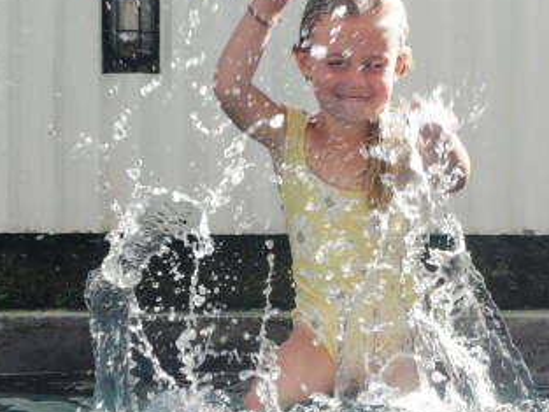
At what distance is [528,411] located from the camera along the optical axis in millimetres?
4633

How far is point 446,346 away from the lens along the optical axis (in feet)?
15.1

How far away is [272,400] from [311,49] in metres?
1.19

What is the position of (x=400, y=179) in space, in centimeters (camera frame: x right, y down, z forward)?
(44, -9, 432)

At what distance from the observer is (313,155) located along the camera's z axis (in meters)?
4.40

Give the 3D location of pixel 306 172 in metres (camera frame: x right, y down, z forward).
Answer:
(0.11, -0.12, 4.38)

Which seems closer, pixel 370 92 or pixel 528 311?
pixel 370 92

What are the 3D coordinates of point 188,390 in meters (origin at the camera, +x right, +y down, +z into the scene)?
(-0.37, 0.79, 5.35)

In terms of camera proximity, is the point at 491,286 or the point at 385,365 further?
the point at 491,286

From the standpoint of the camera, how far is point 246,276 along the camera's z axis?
689 cm

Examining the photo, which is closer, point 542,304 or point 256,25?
point 256,25

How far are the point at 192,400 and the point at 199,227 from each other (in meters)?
2.31

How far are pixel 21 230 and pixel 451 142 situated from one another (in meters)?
3.23

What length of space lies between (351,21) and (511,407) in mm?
1610

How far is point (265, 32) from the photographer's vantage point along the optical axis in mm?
4258

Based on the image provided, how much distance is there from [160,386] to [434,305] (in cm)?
135

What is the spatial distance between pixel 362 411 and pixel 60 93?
3140mm

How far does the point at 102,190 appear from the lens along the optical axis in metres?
6.80

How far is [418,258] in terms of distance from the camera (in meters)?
4.59

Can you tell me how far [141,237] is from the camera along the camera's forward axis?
23.2 feet

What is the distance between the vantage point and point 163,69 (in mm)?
6816
